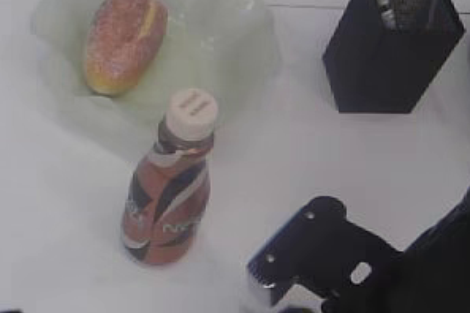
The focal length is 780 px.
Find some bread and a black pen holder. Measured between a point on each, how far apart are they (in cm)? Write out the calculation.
Bread: pixel (128, 24), depth ≈ 66.2 cm
Black pen holder: pixel (379, 67), depth ≈ 66.5 cm
Offset in the image plane ≈ 21.6 cm
Depth offset = 66.5 − 66.2 = 0.3 cm
Distance = √(offset in the image plane² + depth offset²) = √(21.6² + 0.3²) = 21.6 cm
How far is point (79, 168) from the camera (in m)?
0.64
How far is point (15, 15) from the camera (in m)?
0.73
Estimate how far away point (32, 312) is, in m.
0.56
